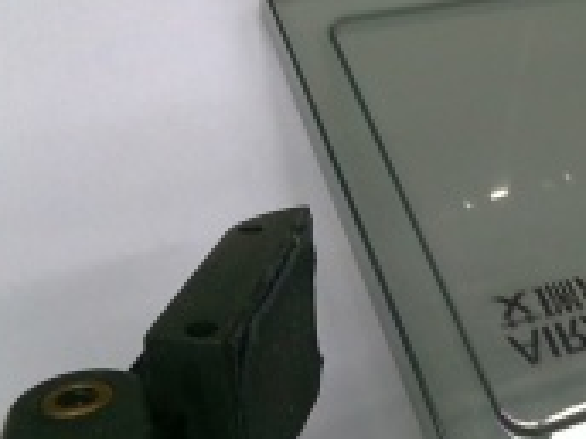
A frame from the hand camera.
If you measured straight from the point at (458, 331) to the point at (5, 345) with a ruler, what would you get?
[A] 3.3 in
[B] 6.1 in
[A] 3.3 in
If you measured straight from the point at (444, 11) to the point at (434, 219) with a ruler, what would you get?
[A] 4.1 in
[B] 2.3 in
[B] 2.3 in
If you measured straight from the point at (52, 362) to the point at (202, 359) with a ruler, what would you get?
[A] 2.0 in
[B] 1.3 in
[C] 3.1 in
[C] 3.1 in
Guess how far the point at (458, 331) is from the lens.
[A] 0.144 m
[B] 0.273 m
[A] 0.144 m
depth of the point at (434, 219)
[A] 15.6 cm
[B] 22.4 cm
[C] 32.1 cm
[A] 15.6 cm
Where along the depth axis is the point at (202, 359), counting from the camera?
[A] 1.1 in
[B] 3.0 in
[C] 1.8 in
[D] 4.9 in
[B] 3.0 in
